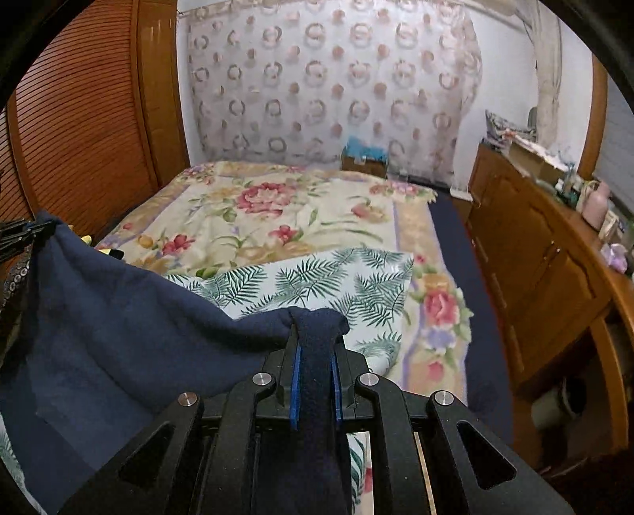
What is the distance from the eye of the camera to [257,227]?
34.15 inches

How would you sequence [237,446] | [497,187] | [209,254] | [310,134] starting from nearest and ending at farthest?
[237,446] < [209,254] < [497,187] < [310,134]

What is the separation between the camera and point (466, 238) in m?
0.872

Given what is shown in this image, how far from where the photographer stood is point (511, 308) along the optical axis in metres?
0.995

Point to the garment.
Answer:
[119, 317]

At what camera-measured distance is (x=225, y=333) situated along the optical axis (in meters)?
0.224

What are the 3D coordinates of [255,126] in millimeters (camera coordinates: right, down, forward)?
(-448, -1080, 1598)

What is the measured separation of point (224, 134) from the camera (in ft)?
5.450

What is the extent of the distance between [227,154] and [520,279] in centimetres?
220.1

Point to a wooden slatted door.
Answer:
(79, 119)

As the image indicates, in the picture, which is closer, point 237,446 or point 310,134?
point 237,446

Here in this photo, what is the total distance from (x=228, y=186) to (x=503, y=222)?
5.015 ft

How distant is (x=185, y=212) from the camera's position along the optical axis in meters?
0.923

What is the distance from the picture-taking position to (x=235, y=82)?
134.7 centimetres

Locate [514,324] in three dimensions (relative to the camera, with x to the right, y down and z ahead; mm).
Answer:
(1025, 278, 949)

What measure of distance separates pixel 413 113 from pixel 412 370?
159.6cm

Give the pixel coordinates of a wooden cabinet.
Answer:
(535, 258)

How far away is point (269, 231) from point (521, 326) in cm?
124.7

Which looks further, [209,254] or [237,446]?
[209,254]

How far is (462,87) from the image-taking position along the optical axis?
108.1 centimetres
